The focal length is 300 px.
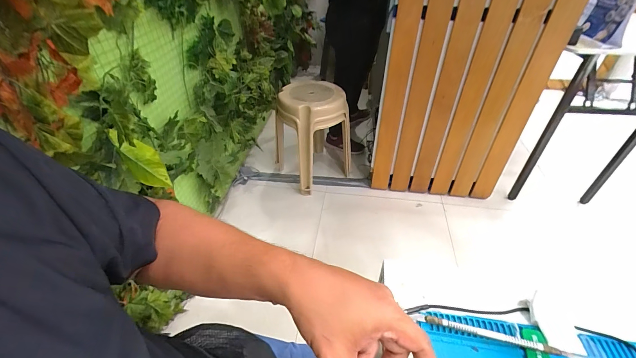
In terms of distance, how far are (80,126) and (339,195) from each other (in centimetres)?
116.4

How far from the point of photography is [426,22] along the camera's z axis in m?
1.044

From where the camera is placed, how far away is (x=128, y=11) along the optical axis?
930mm

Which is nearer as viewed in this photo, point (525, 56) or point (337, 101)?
point (525, 56)

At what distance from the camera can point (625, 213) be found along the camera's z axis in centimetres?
148.5

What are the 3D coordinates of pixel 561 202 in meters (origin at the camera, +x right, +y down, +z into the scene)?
(1.287, 0.123, 1.589)

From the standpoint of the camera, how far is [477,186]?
5.009 feet

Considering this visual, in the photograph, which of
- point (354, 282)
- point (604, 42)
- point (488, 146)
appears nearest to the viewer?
point (354, 282)

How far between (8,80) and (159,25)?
0.716 m

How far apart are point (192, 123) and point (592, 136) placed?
1702 millimetres

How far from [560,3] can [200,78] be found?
140.1 cm

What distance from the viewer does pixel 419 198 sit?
157.3 cm

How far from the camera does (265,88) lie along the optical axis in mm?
1729

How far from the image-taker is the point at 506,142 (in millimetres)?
1359

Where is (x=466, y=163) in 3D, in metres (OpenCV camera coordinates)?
(0.720, -0.076, 1.459)

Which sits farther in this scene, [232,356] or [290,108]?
[290,108]

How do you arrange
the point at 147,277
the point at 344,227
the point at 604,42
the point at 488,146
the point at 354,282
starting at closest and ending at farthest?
1. the point at 354,282
2. the point at 147,277
3. the point at 604,42
4. the point at 488,146
5. the point at 344,227

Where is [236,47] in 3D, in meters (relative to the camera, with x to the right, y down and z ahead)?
(-0.493, -0.790, 1.797)

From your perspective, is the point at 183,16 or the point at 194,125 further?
the point at 183,16

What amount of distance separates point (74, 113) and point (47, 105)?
0.156 m

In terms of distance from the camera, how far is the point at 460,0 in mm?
1004

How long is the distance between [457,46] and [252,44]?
4.787 ft

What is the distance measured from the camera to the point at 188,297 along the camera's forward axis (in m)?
1.171
